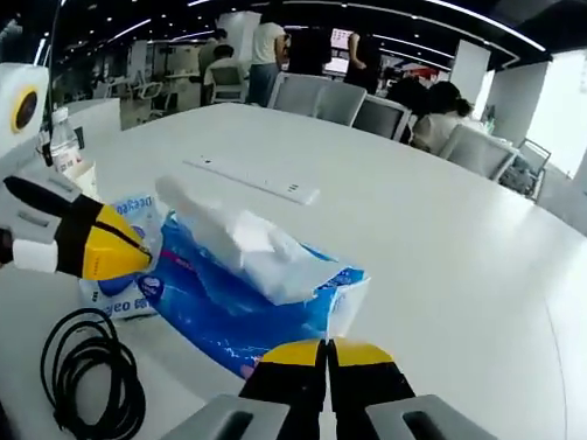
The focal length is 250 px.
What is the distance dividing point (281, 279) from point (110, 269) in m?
0.11

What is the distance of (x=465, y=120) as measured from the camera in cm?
89.7

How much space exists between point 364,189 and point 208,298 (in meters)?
0.40

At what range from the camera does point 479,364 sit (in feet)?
0.58

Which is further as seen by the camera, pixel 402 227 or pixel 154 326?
pixel 402 227

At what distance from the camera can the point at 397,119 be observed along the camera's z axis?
108.2 cm

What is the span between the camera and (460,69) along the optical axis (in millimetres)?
3215

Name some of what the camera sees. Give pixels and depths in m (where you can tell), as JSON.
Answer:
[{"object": "coiled cable", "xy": [91, 383]}, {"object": "tissue pack", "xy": [237, 300], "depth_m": 0.132}]

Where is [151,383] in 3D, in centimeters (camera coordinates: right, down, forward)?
(-12.6, 13.4, 14.9)

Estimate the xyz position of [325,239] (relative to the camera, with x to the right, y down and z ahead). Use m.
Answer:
(0.042, 0.027, 0.331)

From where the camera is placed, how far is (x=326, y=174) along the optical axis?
507mm

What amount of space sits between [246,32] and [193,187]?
4.41 m

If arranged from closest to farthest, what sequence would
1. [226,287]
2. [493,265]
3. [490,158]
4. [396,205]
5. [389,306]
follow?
1. [226,287]
2. [389,306]
3. [493,265]
4. [396,205]
5. [490,158]

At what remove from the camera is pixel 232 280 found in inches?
5.33

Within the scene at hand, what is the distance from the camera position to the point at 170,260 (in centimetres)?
15.1

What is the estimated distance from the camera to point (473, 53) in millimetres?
2901

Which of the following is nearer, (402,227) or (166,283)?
(166,283)

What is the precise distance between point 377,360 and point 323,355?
0.03 m
